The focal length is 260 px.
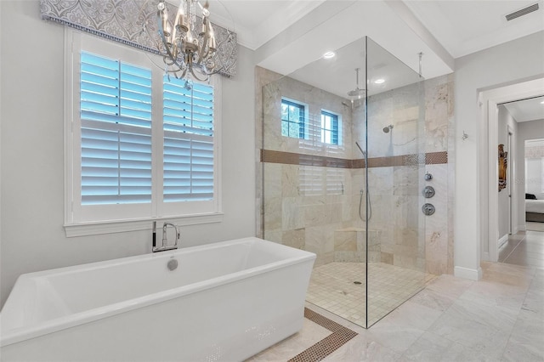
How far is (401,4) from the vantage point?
217 cm

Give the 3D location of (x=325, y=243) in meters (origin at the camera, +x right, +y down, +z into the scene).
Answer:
(0.70, 0.83, 3.40)

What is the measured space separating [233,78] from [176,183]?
4.31ft

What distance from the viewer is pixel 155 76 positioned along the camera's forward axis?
227 cm

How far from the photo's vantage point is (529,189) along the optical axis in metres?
6.57

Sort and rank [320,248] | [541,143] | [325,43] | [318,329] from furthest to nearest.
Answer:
[541,143] > [320,248] > [325,43] > [318,329]

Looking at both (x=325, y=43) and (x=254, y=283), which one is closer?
(x=254, y=283)

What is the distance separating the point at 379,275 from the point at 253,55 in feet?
8.94

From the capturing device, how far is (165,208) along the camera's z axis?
2.32 metres

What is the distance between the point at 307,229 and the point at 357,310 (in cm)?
117

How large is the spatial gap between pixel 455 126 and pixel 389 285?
6.73ft

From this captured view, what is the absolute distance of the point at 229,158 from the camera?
2.78 metres

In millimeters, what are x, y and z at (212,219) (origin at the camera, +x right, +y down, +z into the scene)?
(-602, 394, 2619)

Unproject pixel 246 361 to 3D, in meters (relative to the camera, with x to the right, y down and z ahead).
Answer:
(-0.17, 1.17, 1.66)

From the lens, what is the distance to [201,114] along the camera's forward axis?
2.55 metres

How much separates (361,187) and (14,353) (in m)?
2.83

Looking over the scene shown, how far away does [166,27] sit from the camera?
4.63ft

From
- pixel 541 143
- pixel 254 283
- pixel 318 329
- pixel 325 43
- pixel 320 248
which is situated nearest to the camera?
pixel 254 283

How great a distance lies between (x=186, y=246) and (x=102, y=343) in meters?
1.30

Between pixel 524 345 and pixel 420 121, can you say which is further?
pixel 420 121

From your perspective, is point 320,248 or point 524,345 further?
point 320,248

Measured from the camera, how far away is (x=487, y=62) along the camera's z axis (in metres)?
2.87

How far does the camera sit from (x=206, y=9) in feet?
4.98
